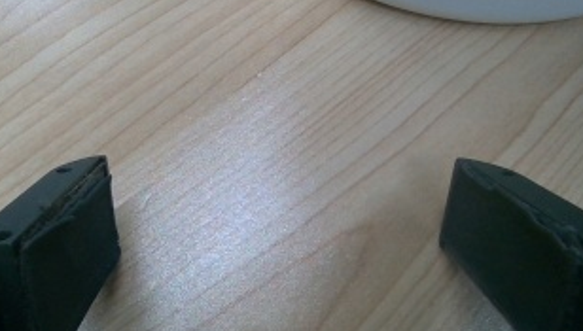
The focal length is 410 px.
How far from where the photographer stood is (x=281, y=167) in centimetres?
11.2

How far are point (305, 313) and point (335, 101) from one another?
62mm

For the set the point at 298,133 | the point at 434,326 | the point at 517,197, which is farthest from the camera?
the point at 298,133

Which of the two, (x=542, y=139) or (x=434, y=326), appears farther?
(x=542, y=139)

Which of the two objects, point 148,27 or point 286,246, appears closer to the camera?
point 286,246

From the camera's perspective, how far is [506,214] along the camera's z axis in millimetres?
70

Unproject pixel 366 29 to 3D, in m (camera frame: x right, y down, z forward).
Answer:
(0.024, -0.044, 0.139)

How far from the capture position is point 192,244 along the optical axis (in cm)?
9.9

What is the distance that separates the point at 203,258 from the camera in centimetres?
9.8

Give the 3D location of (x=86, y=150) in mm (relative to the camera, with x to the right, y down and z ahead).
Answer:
(-56, -4, 108)

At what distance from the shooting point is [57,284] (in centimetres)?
6.6

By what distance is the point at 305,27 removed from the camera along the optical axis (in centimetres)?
13.7

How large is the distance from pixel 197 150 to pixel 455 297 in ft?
0.246

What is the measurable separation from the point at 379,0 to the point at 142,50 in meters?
0.080

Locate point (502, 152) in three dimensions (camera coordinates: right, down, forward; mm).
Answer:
(59, -3, 122)

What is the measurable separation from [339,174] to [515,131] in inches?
2.16

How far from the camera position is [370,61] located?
13.2 cm

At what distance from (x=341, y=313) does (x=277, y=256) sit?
0.066 ft

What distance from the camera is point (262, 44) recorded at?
0.131 metres

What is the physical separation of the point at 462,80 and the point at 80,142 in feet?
0.376

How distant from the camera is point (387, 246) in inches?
4.12

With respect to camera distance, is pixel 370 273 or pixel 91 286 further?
pixel 370 273

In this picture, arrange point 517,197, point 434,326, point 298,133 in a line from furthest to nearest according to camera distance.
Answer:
point 298,133 → point 434,326 → point 517,197
